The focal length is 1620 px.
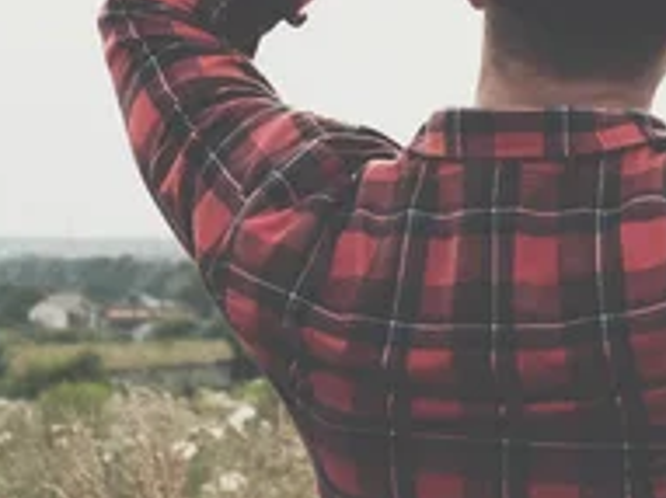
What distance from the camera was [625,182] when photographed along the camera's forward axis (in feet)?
4.83

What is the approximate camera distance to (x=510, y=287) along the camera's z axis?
147 centimetres

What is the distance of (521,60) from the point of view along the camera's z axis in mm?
1538

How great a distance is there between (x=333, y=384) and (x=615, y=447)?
0.90 feet

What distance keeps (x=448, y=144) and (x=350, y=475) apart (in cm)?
34

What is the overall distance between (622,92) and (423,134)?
195 millimetres

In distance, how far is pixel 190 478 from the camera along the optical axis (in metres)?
7.32

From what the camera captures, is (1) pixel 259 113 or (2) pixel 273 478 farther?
(2) pixel 273 478

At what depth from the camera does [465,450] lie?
153cm

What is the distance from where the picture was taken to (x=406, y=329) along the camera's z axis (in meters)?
1.50

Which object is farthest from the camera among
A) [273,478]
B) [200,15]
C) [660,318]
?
[273,478]

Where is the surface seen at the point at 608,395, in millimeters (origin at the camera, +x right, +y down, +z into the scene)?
(250, 133, 1464)

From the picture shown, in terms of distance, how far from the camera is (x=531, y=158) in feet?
4.88

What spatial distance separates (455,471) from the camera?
154 cm

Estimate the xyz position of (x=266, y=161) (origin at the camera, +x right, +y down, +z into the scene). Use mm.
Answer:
(-64, -86, 1598)

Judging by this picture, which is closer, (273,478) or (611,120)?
(611,120)

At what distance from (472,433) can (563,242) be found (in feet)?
0.66

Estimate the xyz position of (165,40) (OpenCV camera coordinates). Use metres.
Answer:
(-0.17, -0.22, 1.72)

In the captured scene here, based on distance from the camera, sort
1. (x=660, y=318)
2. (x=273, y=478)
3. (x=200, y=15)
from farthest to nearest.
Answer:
(x=273, y=478) → (x=200, y=15) → (x=660, y=318)

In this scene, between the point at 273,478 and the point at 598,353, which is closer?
the point at 598,353

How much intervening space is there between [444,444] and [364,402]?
9cm

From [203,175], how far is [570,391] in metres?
0.44

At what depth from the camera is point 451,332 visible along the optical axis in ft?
4.87
